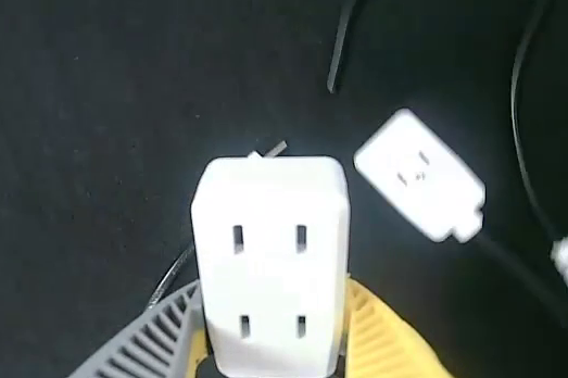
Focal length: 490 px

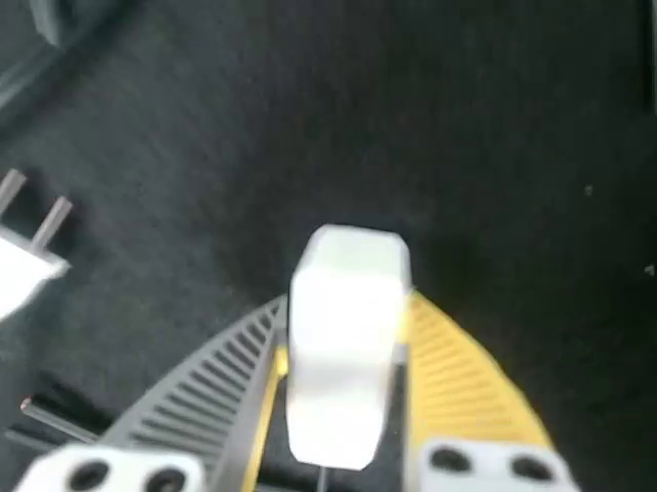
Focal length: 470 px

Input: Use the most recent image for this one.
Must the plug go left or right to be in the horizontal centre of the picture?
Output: right
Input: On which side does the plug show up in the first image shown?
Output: right
